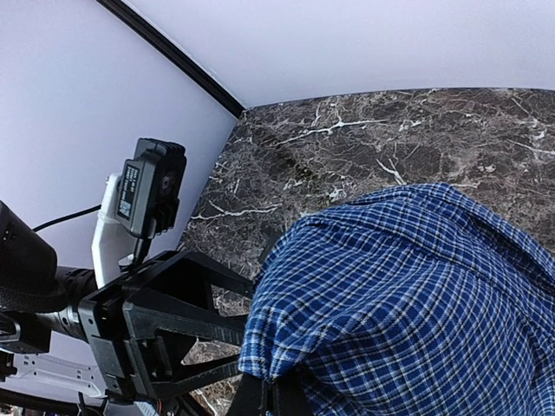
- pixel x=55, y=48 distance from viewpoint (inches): 18.8
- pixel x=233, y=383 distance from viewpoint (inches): 18.0
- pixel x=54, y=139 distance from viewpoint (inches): 20.4
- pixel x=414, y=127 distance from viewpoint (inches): 18.2
